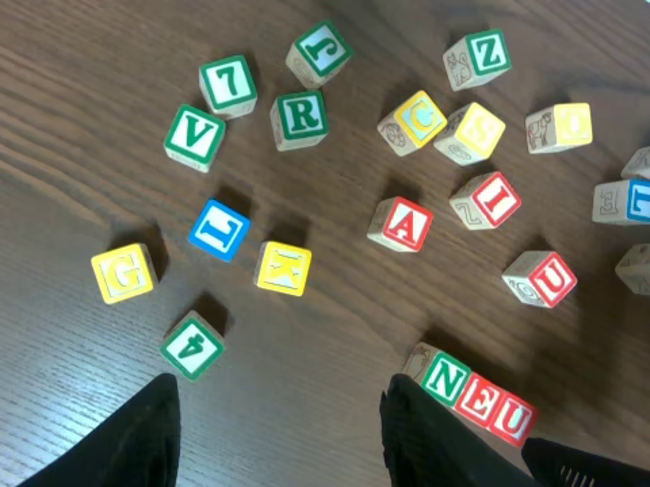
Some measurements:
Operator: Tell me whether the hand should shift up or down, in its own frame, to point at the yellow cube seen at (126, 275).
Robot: down
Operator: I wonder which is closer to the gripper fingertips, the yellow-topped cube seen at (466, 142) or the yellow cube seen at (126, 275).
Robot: yellow cube
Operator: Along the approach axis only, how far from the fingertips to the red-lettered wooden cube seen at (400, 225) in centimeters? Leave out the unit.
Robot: 19.8
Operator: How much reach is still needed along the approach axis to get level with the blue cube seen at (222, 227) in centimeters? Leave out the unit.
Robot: 18.0
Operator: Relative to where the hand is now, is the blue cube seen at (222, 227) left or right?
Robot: left
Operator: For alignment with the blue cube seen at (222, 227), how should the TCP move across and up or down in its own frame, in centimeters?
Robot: 3.4 left, then 3.9 down
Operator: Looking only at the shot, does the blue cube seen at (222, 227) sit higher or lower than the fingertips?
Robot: higher
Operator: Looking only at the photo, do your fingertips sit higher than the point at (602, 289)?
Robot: no
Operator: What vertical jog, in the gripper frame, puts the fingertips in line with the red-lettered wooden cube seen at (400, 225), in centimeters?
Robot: 4.5 down
